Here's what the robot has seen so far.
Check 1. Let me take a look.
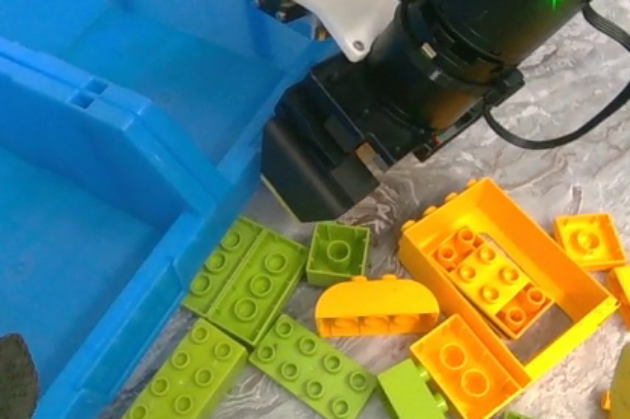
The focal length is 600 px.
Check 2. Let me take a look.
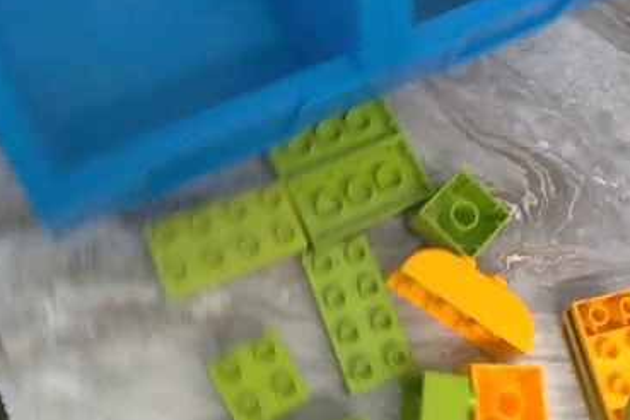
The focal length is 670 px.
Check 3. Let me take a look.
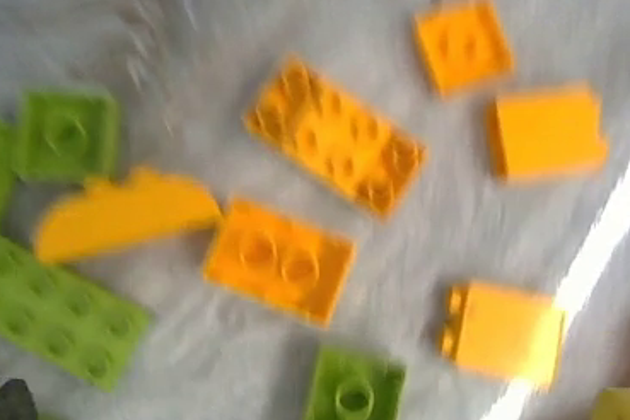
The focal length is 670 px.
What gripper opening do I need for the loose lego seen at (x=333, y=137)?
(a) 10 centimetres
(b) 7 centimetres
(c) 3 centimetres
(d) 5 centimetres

c

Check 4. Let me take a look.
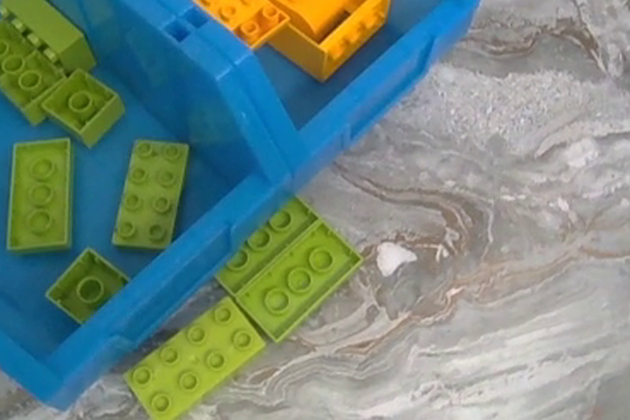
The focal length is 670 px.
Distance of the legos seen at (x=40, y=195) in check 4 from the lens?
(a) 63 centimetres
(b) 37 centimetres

b

